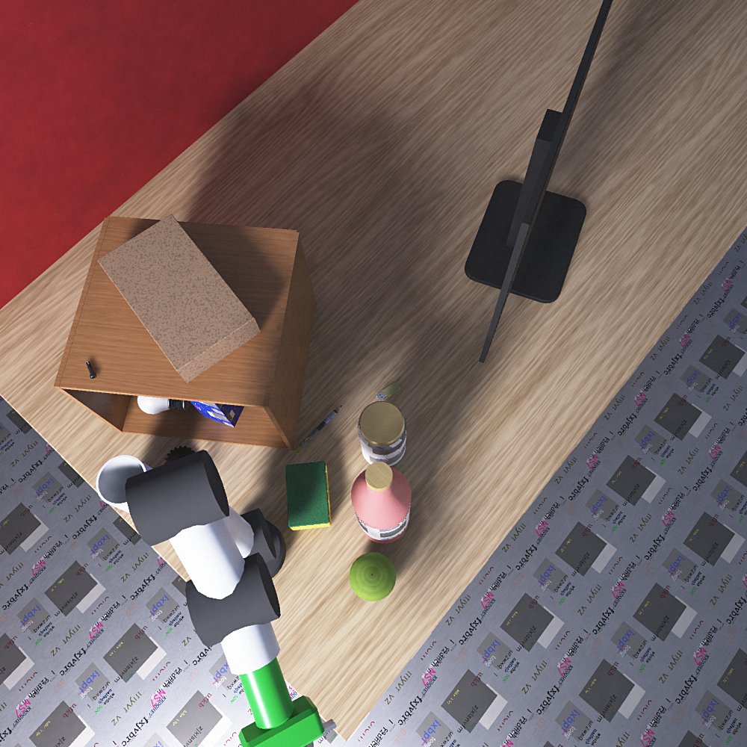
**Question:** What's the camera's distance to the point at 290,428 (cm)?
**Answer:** 99.8 centimetres

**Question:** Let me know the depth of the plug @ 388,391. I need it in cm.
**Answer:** 105.9 centimetres

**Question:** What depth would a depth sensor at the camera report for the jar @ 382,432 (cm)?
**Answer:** 90.1 centimetres

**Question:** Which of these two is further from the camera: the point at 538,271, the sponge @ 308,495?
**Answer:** The point at 538,271

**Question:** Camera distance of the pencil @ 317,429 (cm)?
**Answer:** 104.0 centimetres

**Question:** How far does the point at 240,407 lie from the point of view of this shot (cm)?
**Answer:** 104.0 centimetres

